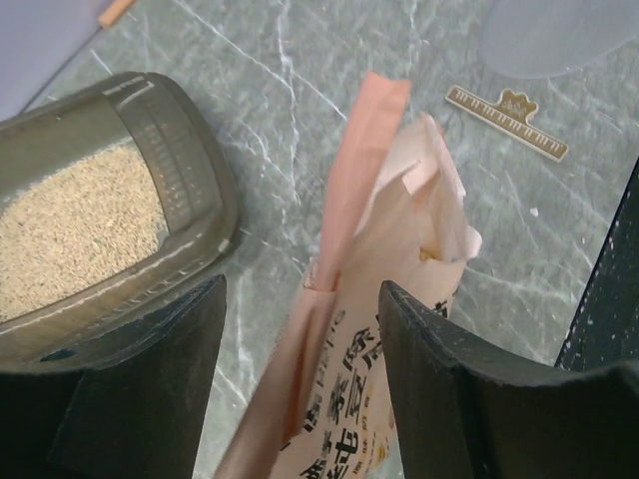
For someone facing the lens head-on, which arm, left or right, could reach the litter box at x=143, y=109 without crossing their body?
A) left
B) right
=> B
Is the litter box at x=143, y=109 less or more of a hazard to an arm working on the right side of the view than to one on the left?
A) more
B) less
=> B
